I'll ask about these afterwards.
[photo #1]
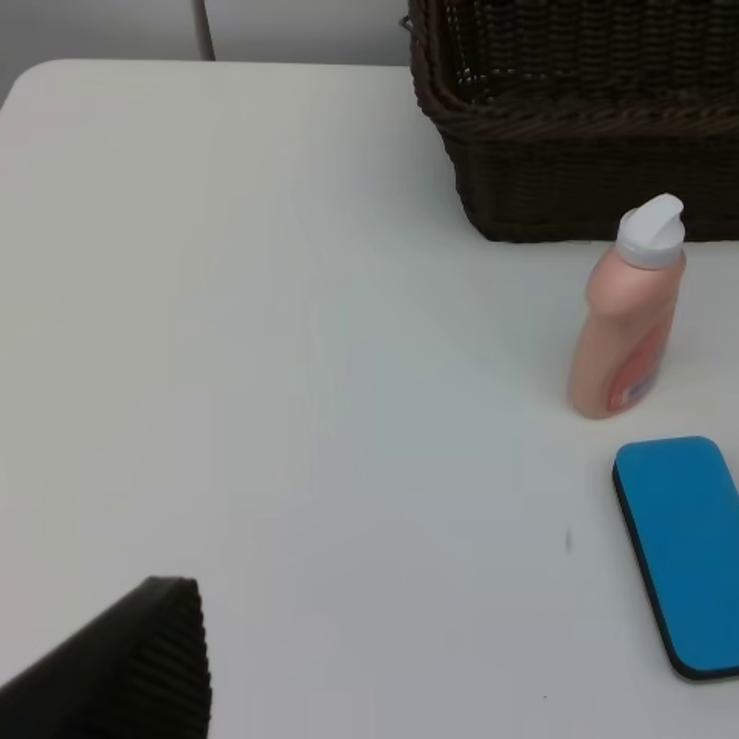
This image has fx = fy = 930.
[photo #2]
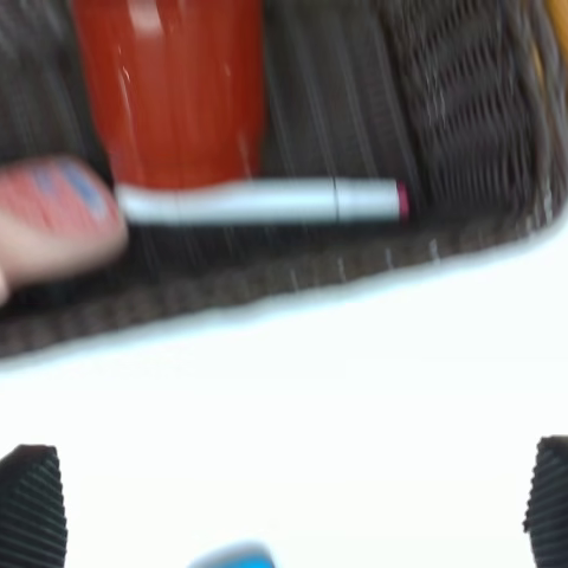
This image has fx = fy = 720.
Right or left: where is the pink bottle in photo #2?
left
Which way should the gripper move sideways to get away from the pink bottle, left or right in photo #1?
left
